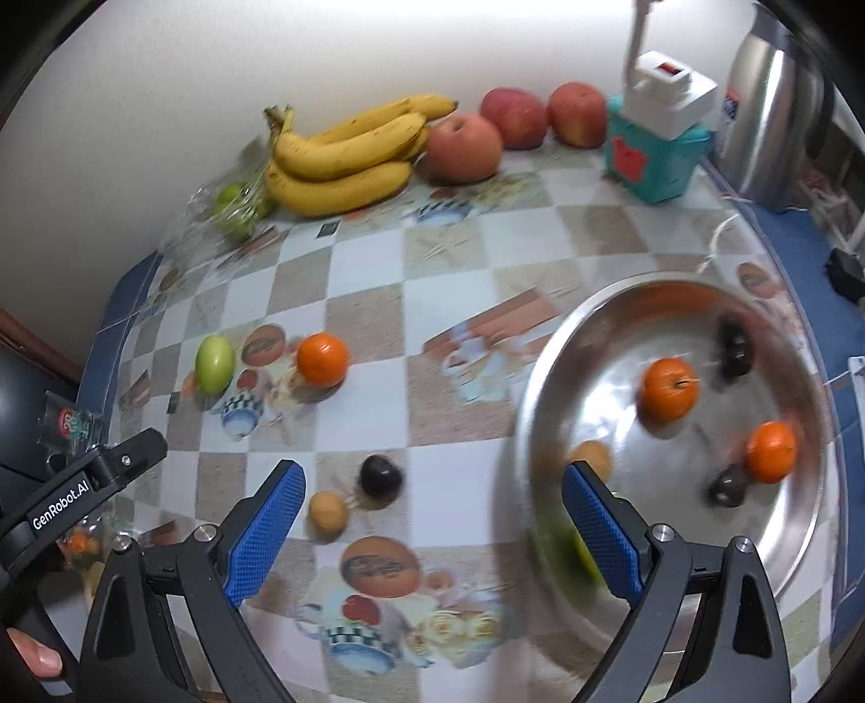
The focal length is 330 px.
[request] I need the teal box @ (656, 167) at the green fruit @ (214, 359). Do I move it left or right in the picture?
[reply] left
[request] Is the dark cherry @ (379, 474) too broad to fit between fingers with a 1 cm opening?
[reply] yes
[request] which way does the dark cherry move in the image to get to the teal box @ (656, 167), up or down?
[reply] up
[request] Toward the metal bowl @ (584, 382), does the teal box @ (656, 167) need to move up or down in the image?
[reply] down
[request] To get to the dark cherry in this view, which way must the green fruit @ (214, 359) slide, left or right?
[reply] right
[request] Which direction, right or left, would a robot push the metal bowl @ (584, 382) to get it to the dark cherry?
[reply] left
